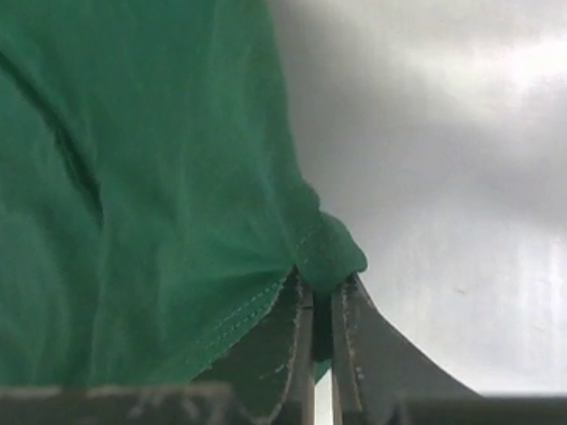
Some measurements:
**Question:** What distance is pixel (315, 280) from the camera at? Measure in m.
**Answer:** approx. 0.130 m

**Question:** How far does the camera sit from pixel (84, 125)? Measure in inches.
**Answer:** approx. 11.1 in

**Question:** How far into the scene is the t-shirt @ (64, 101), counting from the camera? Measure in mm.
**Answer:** approx. 283 mm

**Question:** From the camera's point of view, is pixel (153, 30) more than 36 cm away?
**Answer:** no

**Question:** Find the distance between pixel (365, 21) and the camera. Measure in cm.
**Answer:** approx. 20.1 cm

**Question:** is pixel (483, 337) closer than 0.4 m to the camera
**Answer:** yes

